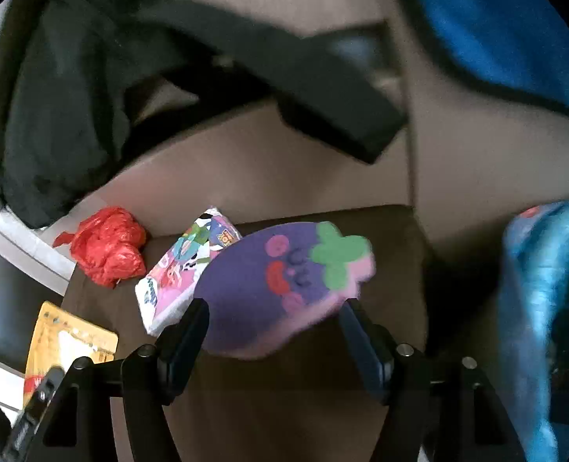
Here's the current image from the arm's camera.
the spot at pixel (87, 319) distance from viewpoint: 24.6 centimeters
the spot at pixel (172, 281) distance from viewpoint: 16.6 centimeters
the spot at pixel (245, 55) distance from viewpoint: 6.5 centimeters
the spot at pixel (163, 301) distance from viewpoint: 16.1 centimeters
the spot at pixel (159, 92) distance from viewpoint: 10.8 centimeters
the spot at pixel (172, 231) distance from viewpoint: 24.4 centimeters
